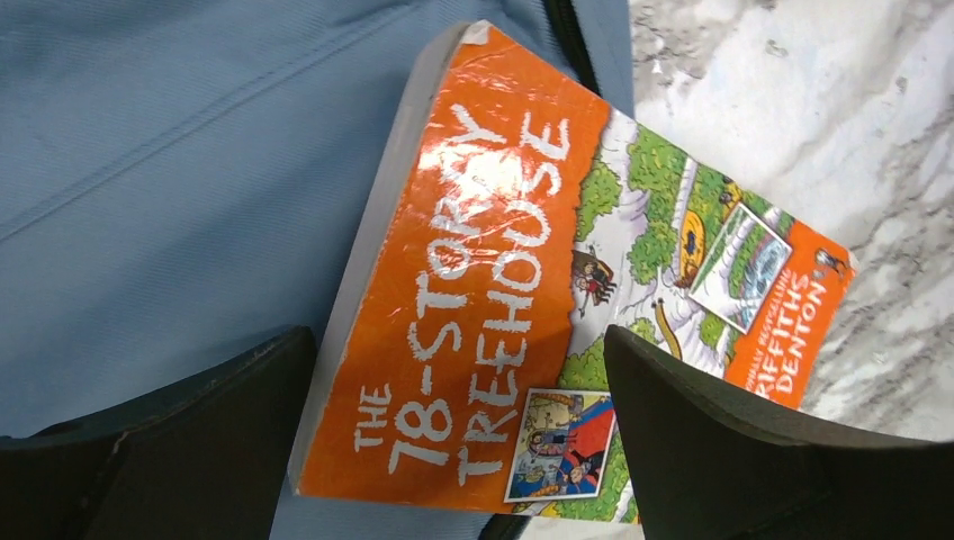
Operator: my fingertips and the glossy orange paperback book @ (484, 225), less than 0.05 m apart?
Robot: Yep
